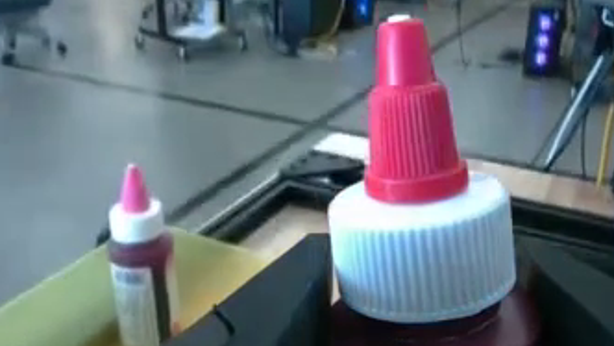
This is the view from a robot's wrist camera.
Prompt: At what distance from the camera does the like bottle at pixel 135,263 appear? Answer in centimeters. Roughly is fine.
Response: 33

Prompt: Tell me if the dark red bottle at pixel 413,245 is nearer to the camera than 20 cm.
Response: yep

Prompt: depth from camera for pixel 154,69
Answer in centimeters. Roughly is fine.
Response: 389

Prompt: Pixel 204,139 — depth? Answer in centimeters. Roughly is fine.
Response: 293

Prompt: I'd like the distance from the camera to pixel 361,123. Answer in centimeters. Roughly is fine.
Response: 311

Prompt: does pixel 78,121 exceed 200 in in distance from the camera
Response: nope

